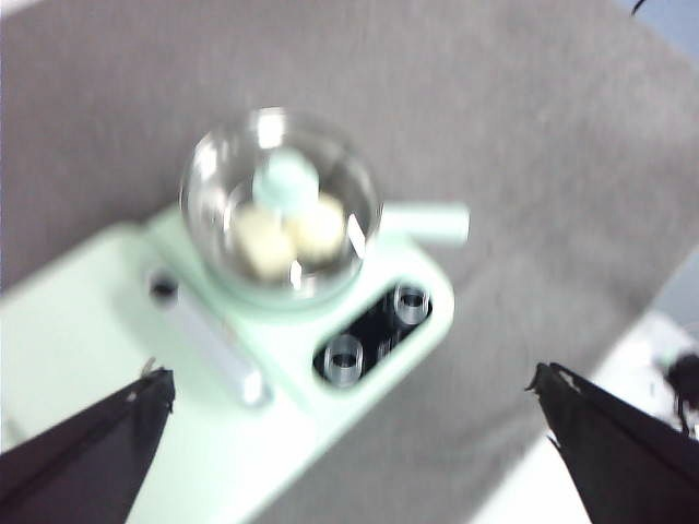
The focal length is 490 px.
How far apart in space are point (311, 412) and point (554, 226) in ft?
1.195

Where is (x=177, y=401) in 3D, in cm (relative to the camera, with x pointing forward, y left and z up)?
(37.9, 13.7, -10.6)

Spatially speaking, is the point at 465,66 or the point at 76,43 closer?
the point at 76,43

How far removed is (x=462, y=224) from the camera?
43.4 centimetres

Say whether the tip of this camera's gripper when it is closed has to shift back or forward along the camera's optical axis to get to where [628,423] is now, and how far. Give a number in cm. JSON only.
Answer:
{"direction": "back", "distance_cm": 3.3}

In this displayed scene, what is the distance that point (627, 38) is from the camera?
725mm

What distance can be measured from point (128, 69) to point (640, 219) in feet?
2.099

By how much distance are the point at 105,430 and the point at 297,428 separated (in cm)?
30.4

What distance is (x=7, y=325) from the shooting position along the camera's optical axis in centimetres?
38.3

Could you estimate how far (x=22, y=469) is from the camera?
7.9cm

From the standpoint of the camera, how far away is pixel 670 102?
2.269ft

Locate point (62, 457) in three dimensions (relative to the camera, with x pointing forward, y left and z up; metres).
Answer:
(0.083, 0.049, -0.033)

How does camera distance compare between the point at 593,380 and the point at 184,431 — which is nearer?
the point at 184,431

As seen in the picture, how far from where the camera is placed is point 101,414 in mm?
97

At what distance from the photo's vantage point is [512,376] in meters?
0.516

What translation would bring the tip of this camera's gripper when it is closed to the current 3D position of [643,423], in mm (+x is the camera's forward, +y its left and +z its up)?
(-33, -51, 1)

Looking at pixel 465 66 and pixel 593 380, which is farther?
pixel 465 66

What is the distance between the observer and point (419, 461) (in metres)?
0.472

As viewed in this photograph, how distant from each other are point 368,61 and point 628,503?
62.9 cm

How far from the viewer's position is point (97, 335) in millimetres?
390

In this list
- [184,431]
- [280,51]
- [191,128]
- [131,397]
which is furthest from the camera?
[280,51]

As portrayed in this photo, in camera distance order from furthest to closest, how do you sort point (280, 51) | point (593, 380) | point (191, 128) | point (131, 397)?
point (280, 51), point (191, 128), point (593, 380), point (131, 397)

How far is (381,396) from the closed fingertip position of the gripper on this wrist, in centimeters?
37.9

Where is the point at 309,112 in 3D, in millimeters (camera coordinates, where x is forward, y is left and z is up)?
(597, 58, 180)

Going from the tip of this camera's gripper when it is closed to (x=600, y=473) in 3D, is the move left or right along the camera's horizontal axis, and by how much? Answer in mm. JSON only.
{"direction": "right", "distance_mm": 46}

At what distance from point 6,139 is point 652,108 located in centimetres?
79.7

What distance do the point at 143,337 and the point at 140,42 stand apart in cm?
39.6
